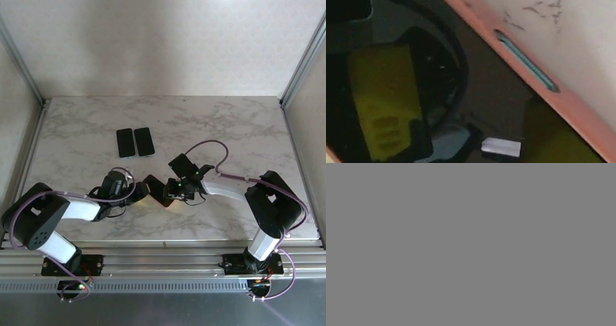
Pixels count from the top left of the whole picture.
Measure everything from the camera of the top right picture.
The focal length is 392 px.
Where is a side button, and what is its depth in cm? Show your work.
Position in the image: (526, 63)
Opposite edges: (495, 31), (556, 92)
Span in pixels = √((556 - 495)² + (92 - 31)²) = 86 px
Real span ≈ 2.1 cm
Depth = focal length · real span / span in pixels = 392 · 2.1 / 86 = 9.6 cm
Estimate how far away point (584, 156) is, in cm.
9.1
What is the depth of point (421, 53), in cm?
10.2
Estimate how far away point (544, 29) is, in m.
0.096
